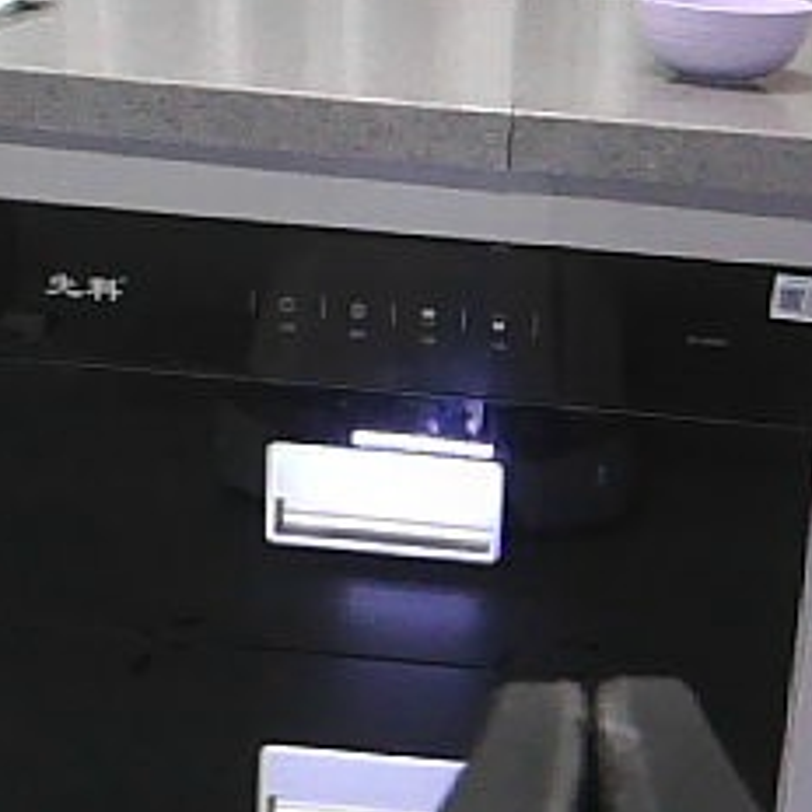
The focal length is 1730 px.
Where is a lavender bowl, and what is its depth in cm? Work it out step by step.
Pixel: (733, 36)
Edge pixels: (645, 35), (803, 35)
Span in pixels = 803 − 645 = 158 px
Real span ≈ 11.6 cm
Depth = focal length × real span / span in pixels = 1730 × 11.6 / 158 = 127.0 cm
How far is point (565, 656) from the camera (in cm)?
122.1
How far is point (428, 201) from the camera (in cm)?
112.1
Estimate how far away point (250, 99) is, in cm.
109.9
